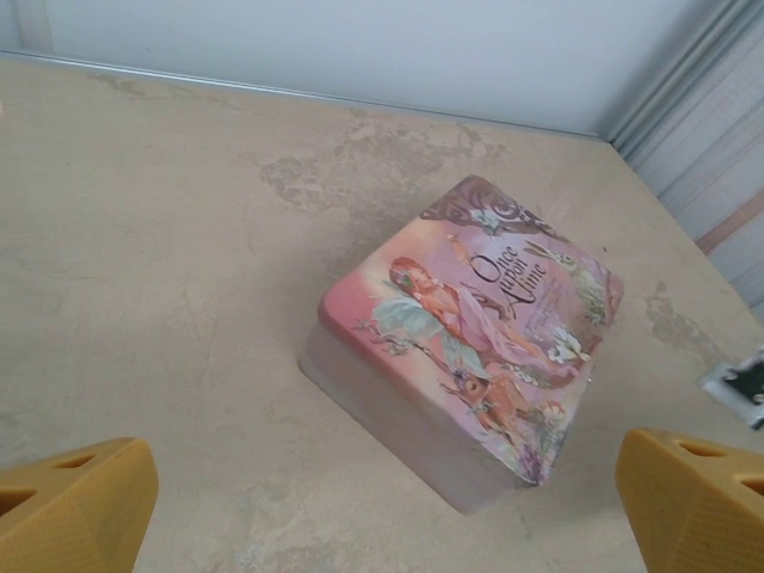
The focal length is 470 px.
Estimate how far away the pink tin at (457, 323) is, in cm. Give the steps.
Physical size ~ 17.7 cm
Opposite edges: (376, 251), (570, 423)
Size in the image = sqrt((570 - 376)**2 + (423 - 251)**2) = 259 px
Distance from the camera = focal length * physical size / size in the image = 470 * 17.7 / 259 = 32.1 cm
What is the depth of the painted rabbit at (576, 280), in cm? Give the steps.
Physical size ~ 7.6 cm
Opposite edges: (545, 247), (606, 313)
Size in the image = sqrt((606 - 545)**2 + (313 - 247)**2) = 90 px
Distance from the camera = focal length * physical size / size in the image = 470 * 7.6 / 90 = 39.7 cm
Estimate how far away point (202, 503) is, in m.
0.28
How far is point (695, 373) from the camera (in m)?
0.53
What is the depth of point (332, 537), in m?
0.29
